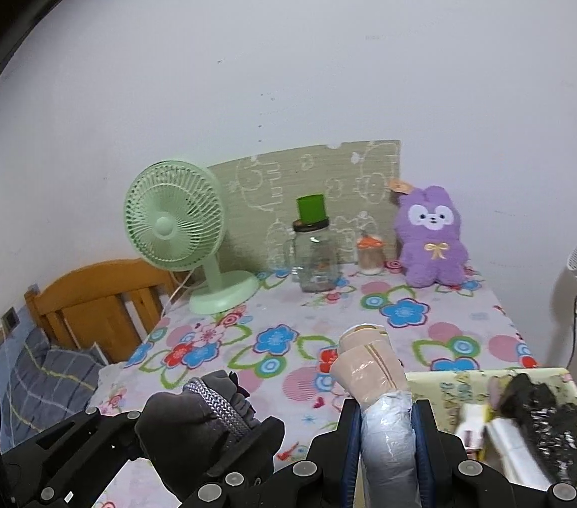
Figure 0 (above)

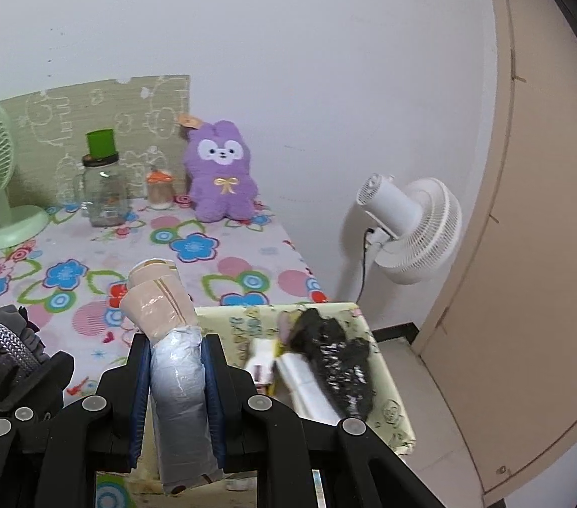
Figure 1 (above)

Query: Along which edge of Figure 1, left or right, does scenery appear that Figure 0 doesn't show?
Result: Right
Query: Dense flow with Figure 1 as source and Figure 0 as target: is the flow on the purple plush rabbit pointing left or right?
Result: Right
